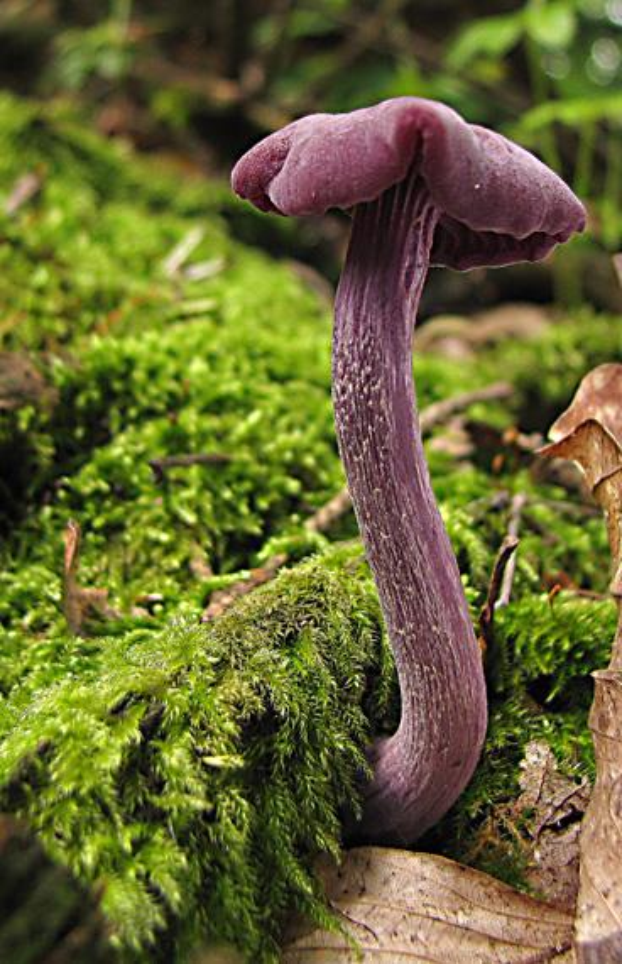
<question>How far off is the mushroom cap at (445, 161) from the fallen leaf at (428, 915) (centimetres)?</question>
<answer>about 7.1 cm</answer>
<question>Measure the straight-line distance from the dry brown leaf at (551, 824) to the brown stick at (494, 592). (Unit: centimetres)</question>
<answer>about 2.6 cm</answer>
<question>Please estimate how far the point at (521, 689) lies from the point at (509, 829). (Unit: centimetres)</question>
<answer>about 1.6 cm</answer>
